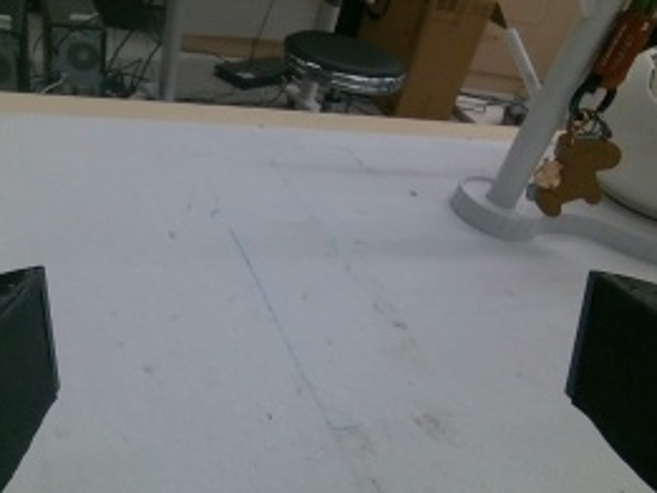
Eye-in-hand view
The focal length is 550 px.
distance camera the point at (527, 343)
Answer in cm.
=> around 29.1 cm
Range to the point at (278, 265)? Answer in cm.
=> around 28.4 cm
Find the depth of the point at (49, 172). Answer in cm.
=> around 29.7 cm
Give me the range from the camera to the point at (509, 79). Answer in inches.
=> around 112.3 in
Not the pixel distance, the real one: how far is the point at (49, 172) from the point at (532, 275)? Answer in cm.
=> around 29.5 cm
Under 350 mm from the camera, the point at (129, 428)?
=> yes
